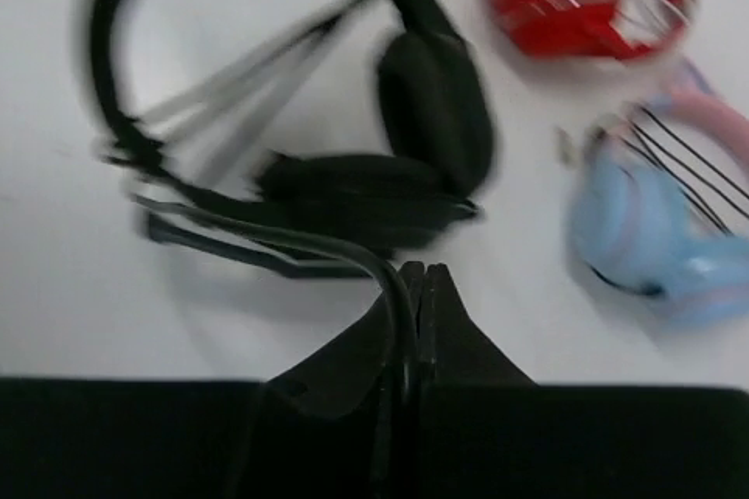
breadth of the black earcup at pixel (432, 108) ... 0.051 meters
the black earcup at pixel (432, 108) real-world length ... 0.078 meters
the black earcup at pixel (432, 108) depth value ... 0.281 meters
